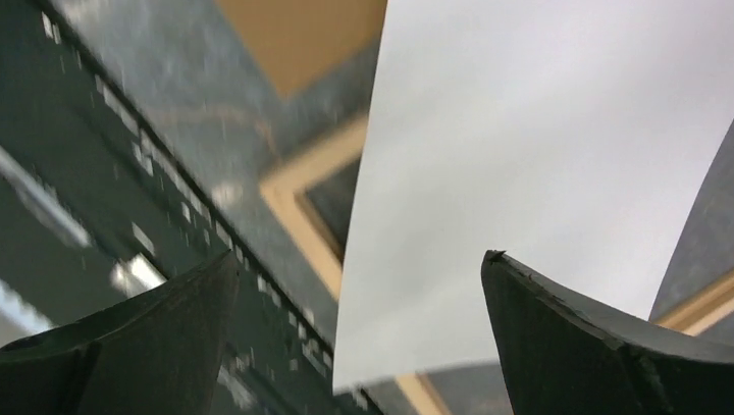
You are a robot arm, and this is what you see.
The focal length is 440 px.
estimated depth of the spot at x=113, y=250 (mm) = 253
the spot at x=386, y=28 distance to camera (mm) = 251
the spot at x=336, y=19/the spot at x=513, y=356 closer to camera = spot at x=513, y=356
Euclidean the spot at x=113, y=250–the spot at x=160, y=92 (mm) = 96
